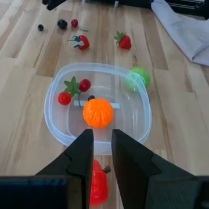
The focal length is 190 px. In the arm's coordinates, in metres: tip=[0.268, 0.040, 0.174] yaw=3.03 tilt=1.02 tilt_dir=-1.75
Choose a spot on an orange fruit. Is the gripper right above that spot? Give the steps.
Orange fruit: at (99, 112)
Spot straight below the gripper: (83, 205)
Offset right in the image ≈ 0.021 m
Offset up in the image ≈ 0.133 m
Image right, in the arm's axes = (cos(yaw), sin(yaw)) = (cos(3.03), sin(3.03)) = (-0.994, 0.111)
Image up, in the arm's axes = (-sin(yaw), cos(yaw)) = (-0.111, -0.994)
Move = offset right × image right + offset up × image up = 0.021 × (-0.994, 0.111) + 0.133 × (-0.111, -0.994) = (-0.036, -0.130) m
New position = tip + move = (0.268, 0.040) + (-0.036, -0.130) = (0.232, -0.090) m
Length of the move = √((-0.036)² + (-0.130)²) = 0.135 m
Lined up (within 0.02 m)? 0.135 ≥ 0.02, so no
